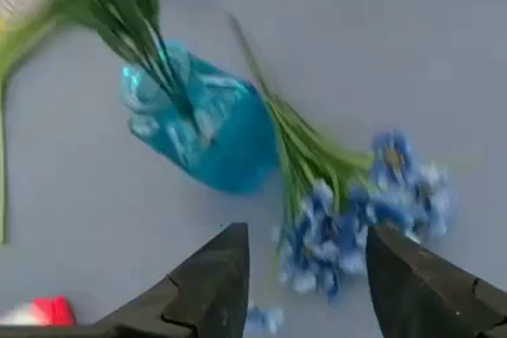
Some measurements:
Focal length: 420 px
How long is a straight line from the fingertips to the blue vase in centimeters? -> 16.0 cm.
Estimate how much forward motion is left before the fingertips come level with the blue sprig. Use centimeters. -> 13.3 cm.
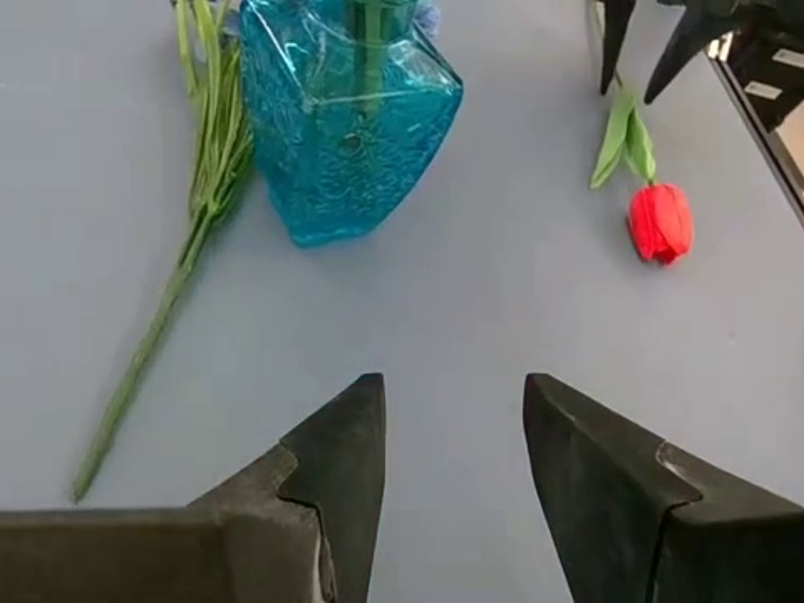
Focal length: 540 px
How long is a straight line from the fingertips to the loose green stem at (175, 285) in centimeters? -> 15.9 cm.
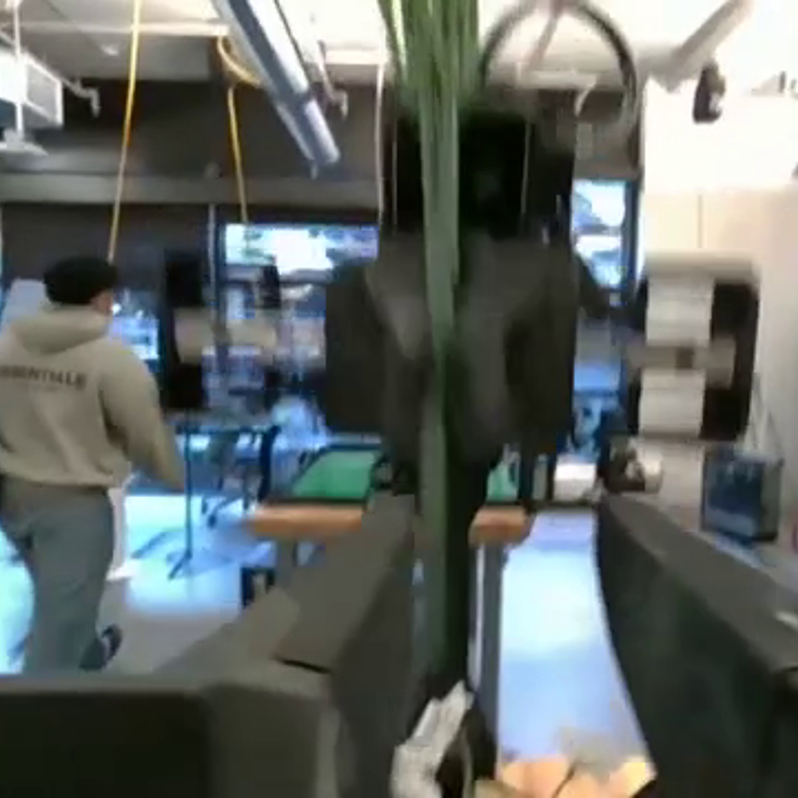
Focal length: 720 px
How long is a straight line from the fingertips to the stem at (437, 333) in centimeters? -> 9.4 cm.
